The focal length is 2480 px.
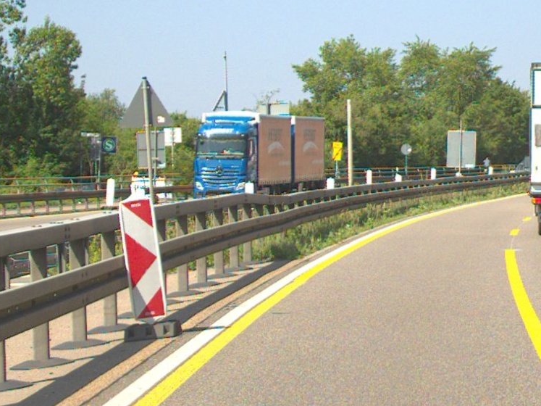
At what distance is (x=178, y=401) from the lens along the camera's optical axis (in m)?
15.5

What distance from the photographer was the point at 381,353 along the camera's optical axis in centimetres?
1927

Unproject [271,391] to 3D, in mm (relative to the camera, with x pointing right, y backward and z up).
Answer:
(4, -16113, -1209)

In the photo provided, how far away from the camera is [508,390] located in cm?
1610

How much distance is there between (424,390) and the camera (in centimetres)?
1619

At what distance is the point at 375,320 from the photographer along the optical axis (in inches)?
900

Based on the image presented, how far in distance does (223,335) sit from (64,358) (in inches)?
85.9

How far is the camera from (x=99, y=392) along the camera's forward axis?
16055 millimetres

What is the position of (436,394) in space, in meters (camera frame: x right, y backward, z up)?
(1.06, -15.85, -1.22)

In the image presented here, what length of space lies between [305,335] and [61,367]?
2.87 metres

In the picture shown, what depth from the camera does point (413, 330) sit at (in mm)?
21351

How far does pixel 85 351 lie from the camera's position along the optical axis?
20847 mm

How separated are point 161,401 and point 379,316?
7.99 meters

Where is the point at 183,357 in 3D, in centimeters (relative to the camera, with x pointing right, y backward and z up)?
(-65, -1857, -114)

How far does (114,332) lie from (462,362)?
5.04 metres

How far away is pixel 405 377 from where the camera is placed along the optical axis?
17167 millimetres

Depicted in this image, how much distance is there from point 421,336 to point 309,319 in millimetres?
2163
